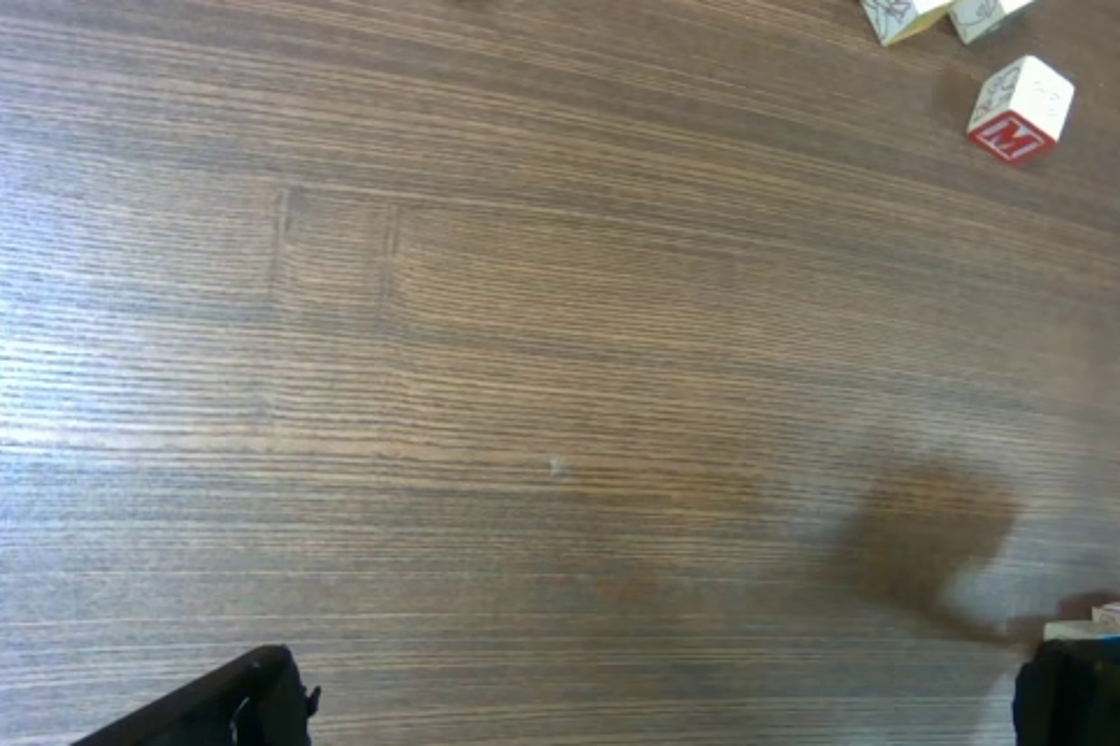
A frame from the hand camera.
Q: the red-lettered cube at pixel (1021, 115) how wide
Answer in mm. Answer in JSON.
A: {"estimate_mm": 39}
